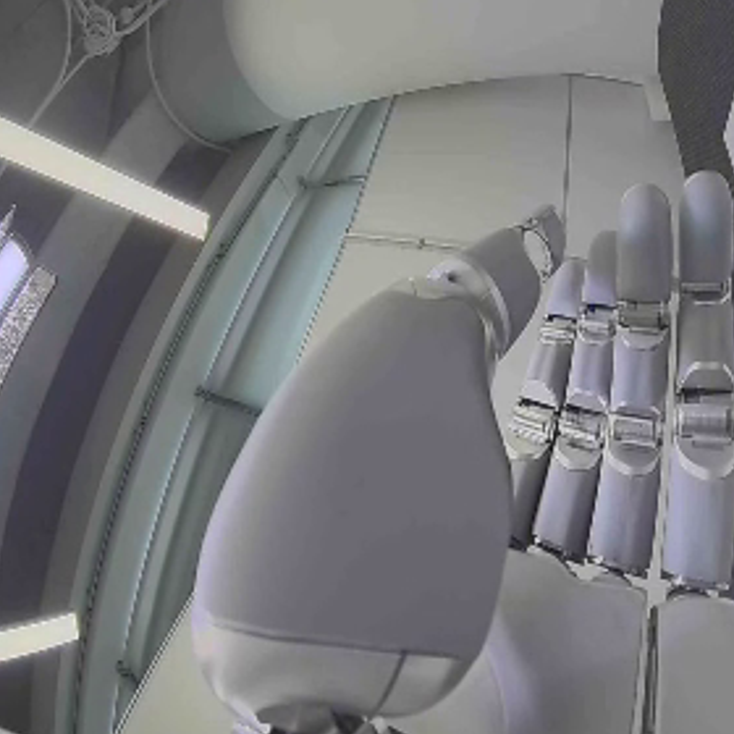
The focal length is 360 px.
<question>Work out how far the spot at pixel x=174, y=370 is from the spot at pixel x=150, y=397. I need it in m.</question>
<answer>About 0.160 metres.</answer>
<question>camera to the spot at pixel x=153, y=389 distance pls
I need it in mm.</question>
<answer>Estimated at 1667 millimetres.</answer>
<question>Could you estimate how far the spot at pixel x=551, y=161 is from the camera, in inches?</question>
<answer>Its depth is about 42.8 inches.</answer>
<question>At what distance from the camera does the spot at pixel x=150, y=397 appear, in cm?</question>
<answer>The spot at pixel x=150, y=397 sits about 166.6 centimetres away.</answer>
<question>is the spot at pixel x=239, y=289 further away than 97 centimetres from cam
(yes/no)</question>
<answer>yes</answer>
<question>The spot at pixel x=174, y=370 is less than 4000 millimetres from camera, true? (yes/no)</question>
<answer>yes</answer>
